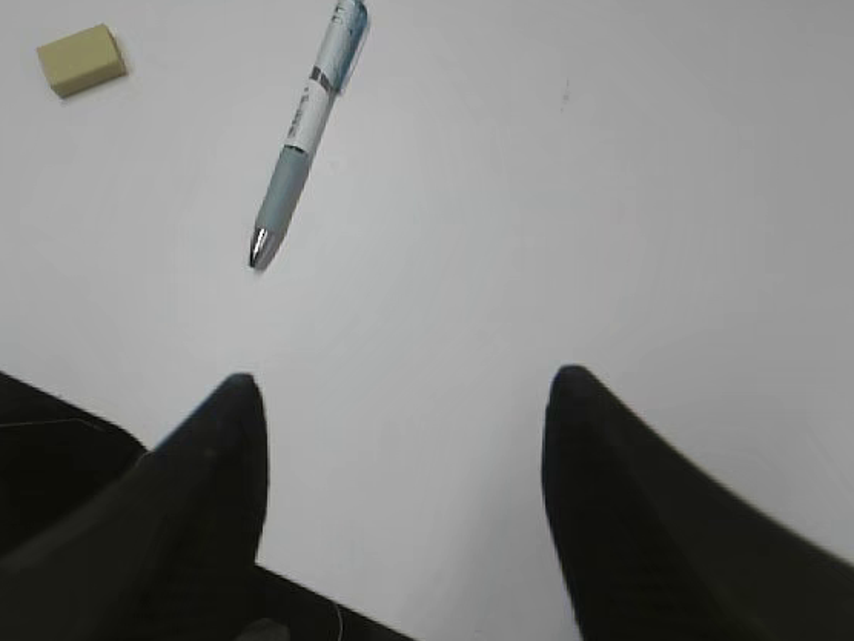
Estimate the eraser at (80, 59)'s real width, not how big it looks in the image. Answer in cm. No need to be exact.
3

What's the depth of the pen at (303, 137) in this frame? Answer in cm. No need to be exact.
32

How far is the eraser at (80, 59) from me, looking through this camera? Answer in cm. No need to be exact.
33

